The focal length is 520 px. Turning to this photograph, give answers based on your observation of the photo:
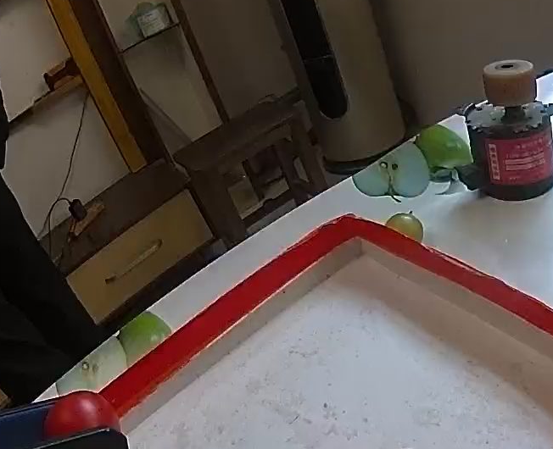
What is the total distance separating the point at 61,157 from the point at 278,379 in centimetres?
194.7

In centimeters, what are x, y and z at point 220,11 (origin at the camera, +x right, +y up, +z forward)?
(-26.3, 87.1, 200.9)

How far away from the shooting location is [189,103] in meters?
2.071

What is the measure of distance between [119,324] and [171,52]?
1.033 metres

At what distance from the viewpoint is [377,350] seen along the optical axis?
26.1cm

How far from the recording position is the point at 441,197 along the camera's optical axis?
0.361 metres

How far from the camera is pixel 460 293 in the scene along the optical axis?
0.258 m

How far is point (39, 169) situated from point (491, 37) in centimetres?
172.5

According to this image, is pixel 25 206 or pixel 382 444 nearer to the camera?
pixel 382 444

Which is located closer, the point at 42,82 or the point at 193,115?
the point at 42,82

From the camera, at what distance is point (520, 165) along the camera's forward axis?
1.028ft

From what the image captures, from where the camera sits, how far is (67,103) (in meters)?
1.914

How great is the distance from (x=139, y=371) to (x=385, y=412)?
0.477 feet

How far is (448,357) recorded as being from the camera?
238mm

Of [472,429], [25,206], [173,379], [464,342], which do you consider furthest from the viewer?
[25,206]

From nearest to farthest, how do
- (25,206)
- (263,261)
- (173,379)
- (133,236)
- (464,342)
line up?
1. (464,342)
2. (173,379)
3. (263,261)
4. (133,236)
5. (25,206)

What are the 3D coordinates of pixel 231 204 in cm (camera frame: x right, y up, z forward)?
(-13.6, 6.2, 156.4)

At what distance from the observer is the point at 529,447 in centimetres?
18.1

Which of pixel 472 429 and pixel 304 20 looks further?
pixel 304 20

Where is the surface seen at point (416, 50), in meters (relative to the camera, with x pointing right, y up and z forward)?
(0.517, 0.720, 1.982)

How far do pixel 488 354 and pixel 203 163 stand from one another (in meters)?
1.362

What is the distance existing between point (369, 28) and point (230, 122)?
65.6 centimetres

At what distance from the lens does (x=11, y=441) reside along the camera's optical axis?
186 mm
